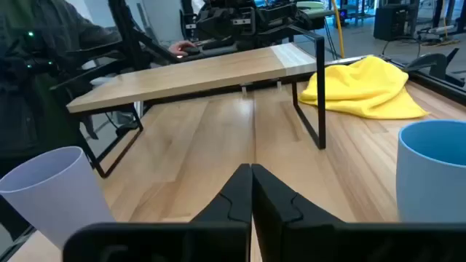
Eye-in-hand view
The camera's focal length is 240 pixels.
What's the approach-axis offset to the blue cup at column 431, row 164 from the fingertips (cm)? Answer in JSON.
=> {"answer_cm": 7.1}
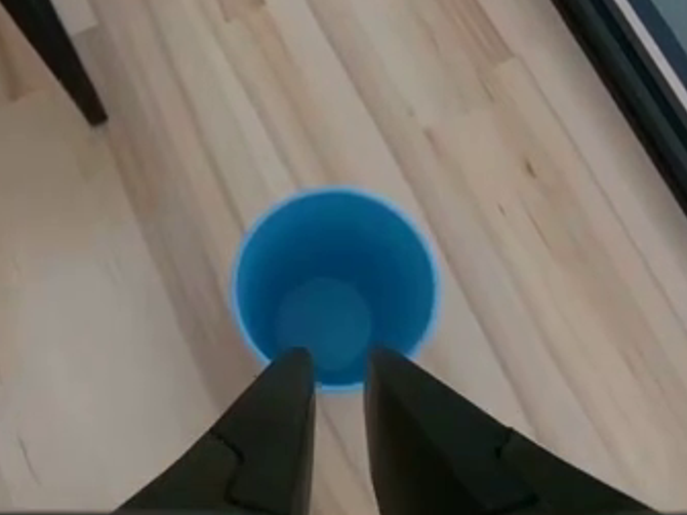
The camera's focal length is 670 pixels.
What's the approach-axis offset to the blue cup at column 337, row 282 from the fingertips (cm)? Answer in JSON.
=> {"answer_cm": 23.4}
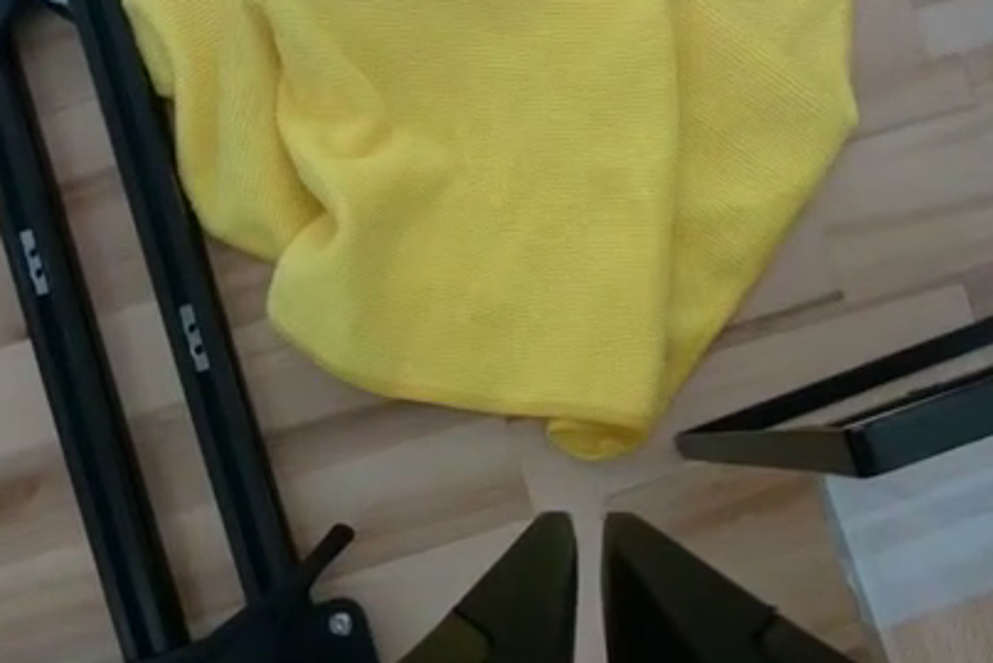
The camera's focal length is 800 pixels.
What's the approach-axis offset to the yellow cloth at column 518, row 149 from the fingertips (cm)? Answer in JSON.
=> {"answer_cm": 26.0}
